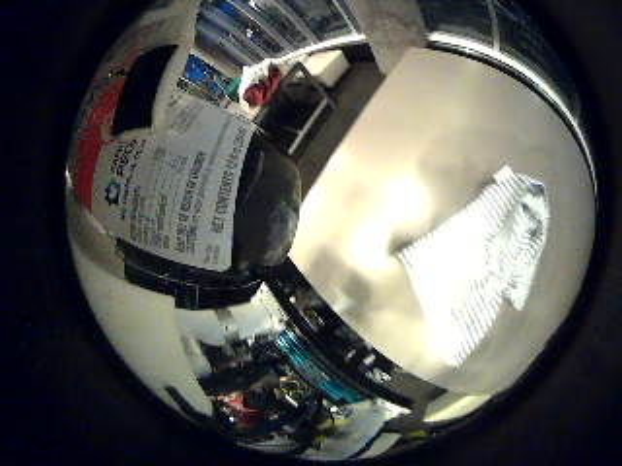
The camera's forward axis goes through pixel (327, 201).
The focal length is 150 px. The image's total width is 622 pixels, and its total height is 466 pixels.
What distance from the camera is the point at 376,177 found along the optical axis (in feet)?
1.170

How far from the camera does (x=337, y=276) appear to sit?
33.6cm

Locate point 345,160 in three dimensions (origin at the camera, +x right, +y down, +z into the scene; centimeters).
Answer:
(4.0, -9.8, 41.9)

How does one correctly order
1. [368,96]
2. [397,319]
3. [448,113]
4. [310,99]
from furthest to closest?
[310,99] > [368,96] > [448,113] > [397,319]

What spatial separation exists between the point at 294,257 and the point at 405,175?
381 mm

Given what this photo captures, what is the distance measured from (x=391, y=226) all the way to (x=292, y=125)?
1.791 meters

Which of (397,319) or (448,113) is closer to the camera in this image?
(397,319)

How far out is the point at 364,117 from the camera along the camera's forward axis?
420 millimetres

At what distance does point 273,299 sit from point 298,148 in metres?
1.462

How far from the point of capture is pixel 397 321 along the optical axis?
0.235 m

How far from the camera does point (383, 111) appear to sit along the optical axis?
390mm

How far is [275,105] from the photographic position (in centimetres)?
211.2

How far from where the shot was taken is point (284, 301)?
0.355 meters

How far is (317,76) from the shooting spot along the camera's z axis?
4.306 feet

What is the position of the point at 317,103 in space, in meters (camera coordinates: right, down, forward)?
(-0.161, -1.084, 1.592)

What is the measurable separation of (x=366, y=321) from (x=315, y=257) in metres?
0.210

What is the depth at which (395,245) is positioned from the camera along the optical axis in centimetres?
29.2

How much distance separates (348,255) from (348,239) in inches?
1.50

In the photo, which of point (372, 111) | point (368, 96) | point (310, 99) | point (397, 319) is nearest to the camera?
point (397, 319)

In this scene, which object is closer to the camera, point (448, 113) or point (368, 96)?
point (448, 113)

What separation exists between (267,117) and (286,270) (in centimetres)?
235.2

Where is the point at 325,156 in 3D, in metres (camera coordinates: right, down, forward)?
(-0.051, -0.347, 1.329)
